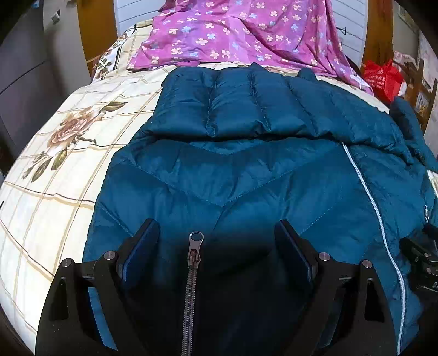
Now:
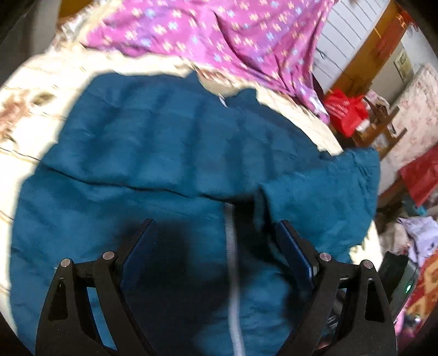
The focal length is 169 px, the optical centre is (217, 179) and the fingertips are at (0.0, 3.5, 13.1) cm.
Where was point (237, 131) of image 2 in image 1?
[323, 92]
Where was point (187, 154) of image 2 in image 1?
[299, 106]
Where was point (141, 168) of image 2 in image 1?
[266, 117]
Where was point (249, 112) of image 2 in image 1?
[318, 84]
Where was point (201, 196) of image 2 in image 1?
[322, 136]
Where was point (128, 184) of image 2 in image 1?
[263, 130]
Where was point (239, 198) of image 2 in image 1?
[350, 137]
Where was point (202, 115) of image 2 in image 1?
[291, 84]
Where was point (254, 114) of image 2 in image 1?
[323, 84]
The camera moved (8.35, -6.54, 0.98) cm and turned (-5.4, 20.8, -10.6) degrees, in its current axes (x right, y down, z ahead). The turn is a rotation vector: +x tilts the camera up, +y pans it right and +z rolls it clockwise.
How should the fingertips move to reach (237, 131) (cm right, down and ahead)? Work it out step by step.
In image 1: (323, 92)
Lens distortion: too large to triangulate
Estimated depth: about 23.2 cm
Right of the camera: about 2.9 cm
Down from the camera: about -6.7 cm
Offset = (right, down, depth) - fingertips = (2.9, -6.7, 23.2) - (0.0, 3.5, 13.1) = (2.9, -10.2, 10.1) cm
Between the fingers? no
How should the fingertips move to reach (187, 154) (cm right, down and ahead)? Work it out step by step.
In image 1: (299, 106)
Lens distortion: too large to triangulate
Estimated depth: about 18.6 cm
Right of the camera = (x - centre x) * depth / focal length = (187 - 217) * 18.6 / 169 = -3.3 cm
Down from the camera = (y - centre y) * depth / focal length = (154 - 179) * 18.6 / 169 = -2.8 cm
Offset = (right, down, depth) - fingertips = (-3.3, -2.8, 18.6) - (0.0, 3.5, 13.1) = (-3.3, -6.3, 5.5) cm
Between the fingers? no
